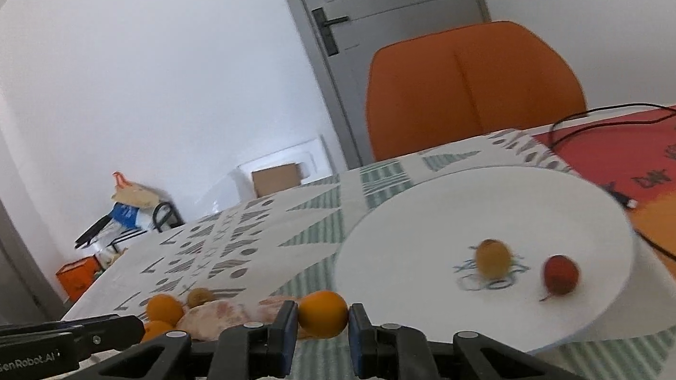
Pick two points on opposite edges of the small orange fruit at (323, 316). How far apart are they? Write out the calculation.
Physical size ≈ 1.8 cm
Edges: (323, 291), (323, 338)
Size in pixels = 338 - 291 = 47 px
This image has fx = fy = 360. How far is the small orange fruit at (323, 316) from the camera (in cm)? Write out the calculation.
Depth = focal length · physical size / size in pixels = 360 · 1.8 / 47 = 13.8 cm
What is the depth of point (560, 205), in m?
0.229
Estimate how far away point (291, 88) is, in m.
1.593
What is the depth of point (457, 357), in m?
0.082
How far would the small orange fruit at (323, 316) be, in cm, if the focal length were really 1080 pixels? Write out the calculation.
Depth = focal length · physical size / size in pixels = 1080 · 1.8 / 47 = 41.4 cm
